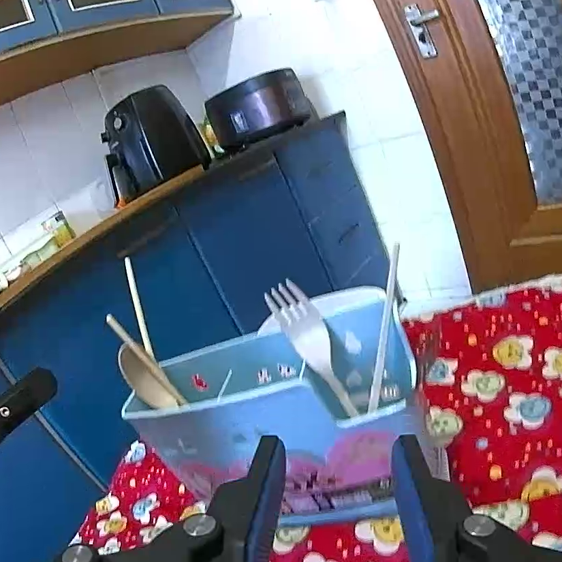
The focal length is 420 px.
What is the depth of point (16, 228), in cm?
87.7
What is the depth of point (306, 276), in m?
1.156
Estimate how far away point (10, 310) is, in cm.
51.1
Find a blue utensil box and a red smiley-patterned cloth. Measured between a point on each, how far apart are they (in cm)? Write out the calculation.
Blue utensil box: at (238, 371), depth: about 29.1 cm
Red smiley-patterned cloth: at (559, 414), depth: about 28.6 cm
Gap across the image: about 24.4 cm
Depth gap = 29.1 - 28.6 = 0.5 cm
Distance = sqrt(gap across the image^2 + depth gap^2) = sqrt(24.4^2 + 0.5^2) = 24.4 cm
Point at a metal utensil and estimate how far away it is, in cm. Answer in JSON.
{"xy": [294, 313], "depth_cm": 25.9}
